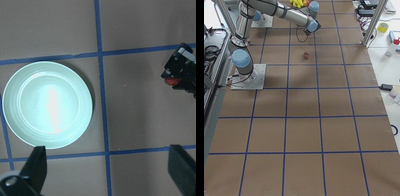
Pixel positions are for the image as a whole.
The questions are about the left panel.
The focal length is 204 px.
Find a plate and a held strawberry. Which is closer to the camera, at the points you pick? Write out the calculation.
Plate: pixel (48, 140), depth: about 47.6 cm
Held strawberry: pixel (173, 81), depth: about 36.2 cm
Compare the depths: 36.2 < 47.6
Answer: held strawberry
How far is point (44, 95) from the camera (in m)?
0.460
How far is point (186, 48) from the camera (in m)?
0.308
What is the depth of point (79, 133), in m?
0.464
